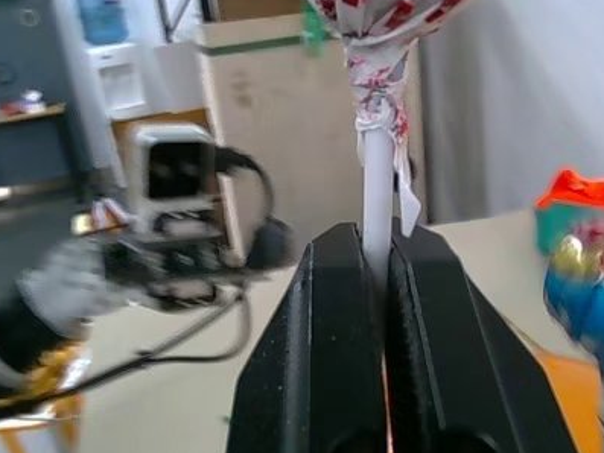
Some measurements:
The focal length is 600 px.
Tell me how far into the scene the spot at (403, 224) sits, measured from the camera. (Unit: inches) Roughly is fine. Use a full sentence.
The z-distance from the camera to the spot at (403, 224) is 3 in.
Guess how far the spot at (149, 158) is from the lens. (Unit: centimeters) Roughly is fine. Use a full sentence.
The distance between the lens and the spot at (149, 158) is 35 cm.
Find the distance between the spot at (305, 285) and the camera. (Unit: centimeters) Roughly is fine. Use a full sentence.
Seen from the camera, the spot at (305, 285) lies at a depth of 8 cm.
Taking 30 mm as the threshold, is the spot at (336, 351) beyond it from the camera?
Yep
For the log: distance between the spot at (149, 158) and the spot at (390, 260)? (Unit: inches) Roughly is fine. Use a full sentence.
In the real scene, the spot at (149, 158) and the spot at (390, 260) are separated by 11 in, point to point.
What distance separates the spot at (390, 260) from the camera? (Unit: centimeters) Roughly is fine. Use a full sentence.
From where the picture was taken, the spot at (390, 260) is about 8 cm away.
